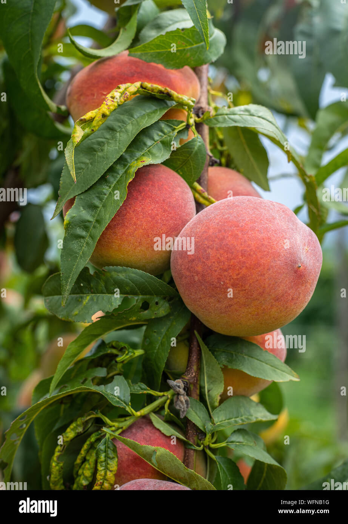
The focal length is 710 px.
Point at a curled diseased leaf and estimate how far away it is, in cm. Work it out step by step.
Position in the image: (112, 104)
Edges: (65, 149), (168, 88)
Apparent span = √((168 - 65)² + (149 - 88)²) = 120 px
Actual span ≈ 6.2 cm
Depth = focal length × actual span / apparent span = 710 × 6.2 / 120 = 36.7 cm
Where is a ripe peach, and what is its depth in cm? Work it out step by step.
Position in the image: (247, 265)
Edges: (177, 287), (319, 244)
Apparent span = √((319 - 177)² + (287 - 244)²) = 148 px
Actual span ≈ 7.5 cm
Depth = focal length × actual span / apparent span = 710 × 7.5 / 148 = 36.0 cm
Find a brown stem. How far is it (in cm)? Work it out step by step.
Position in the image: (195, 322)
Edges: (189, 466), (205, 67)
Apparent span = √((205 - 189)² + (466 - 67)²) = 399 px
Actual span ≈ 22.1 cm
Depth = focal length × actual span / apparent span = 710 × 22.1 / 399 = 39.3 cm
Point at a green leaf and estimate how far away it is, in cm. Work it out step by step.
Position in the image: (106, 199)
Edges: (63, 302), (164, 121)
Apparent span = √((164 - 63)² + (302 - 121)²) = 207 px
Actual span ≈ 10.6 cm
Depth = focal length × actual span / apparent span = 710 × 10.6 / 207 = 36.4 cm
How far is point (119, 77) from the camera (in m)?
0.41
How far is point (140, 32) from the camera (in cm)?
43.1
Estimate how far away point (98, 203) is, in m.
0.36
